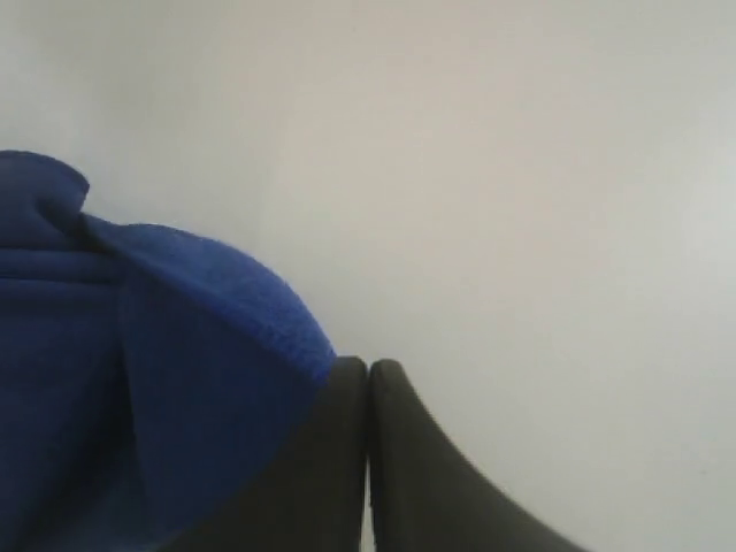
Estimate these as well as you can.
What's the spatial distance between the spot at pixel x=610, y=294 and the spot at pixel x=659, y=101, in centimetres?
11.6 centimetres
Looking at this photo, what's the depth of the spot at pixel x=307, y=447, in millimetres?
81 millimetres
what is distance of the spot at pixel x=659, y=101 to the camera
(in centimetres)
30.7 centimetres
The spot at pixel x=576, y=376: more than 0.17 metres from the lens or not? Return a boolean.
true
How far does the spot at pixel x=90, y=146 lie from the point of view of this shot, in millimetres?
370 millimetres
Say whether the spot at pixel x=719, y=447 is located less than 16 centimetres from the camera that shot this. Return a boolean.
false
